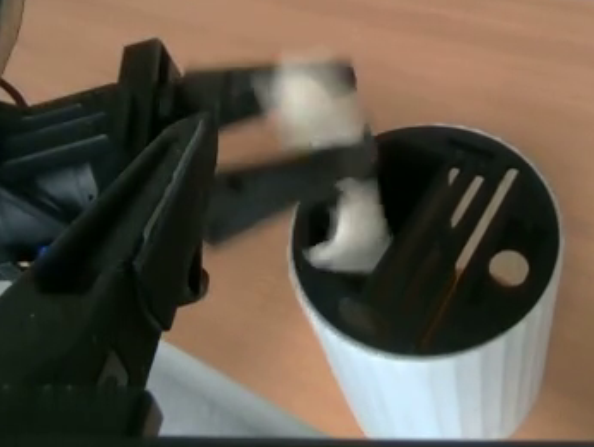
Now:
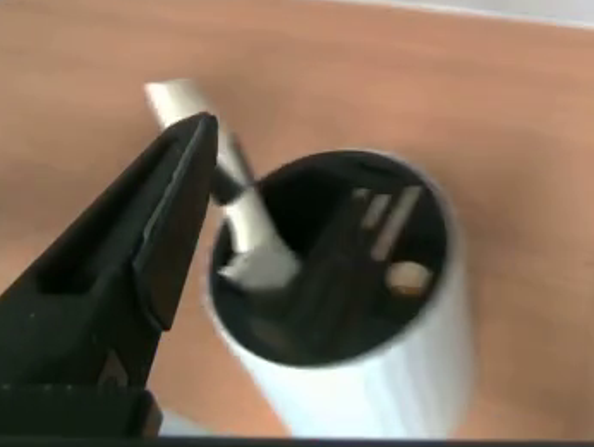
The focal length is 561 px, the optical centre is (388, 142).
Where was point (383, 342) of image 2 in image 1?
[479, 334]
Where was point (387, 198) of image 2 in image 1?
[481, 181]
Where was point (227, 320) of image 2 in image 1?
[314, 299]
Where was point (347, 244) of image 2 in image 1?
[439, 229]
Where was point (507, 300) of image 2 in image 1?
[580, 294]
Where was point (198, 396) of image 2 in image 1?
[258, 362]
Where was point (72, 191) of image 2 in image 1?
hidden
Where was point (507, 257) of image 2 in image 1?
[581, 249]
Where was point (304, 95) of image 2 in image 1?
[370, 64]
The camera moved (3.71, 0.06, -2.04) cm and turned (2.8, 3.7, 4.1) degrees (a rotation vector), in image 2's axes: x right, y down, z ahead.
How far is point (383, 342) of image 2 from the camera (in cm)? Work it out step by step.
Match in image 1: (479, 334)
Lens distortion: small
Corrected for the turn = (479, 334) rotated by (-2.8, -3.7, -4.1) degrees = (458, 357)
Parallax in x = 458 - 383 = 75 px
Pixels from centre = 458 - 388 = 70 px
Depth = (focal length · move right - pixels from centre · move ahead) / parallax = (561 · 3.71 - 70 · (-2.04)) / 75 = (2081.31 - (-142.8)) / 75 = 2224.11 / 75 = 29.7 cm
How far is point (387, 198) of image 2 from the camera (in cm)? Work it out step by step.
Match in image 1: (481, 181)
Lens distortion: small
Corrected for the turn = (481, 181) rotated by (-2.8, -3.7, -4.1) degrees = (448, 203)
Parallax in x = 448 - 387 = 61 px
Pixels from centre = 448 - 388 = 60 px
Depth = (focal length · move right - pixels from centre · move ahead) / parallax = (561 · 3.71 - 60 · (-2.04)) / 61 = (2081.31 - (-122.4)) / 61 = 2203.71 / 61 = 36.1 cm
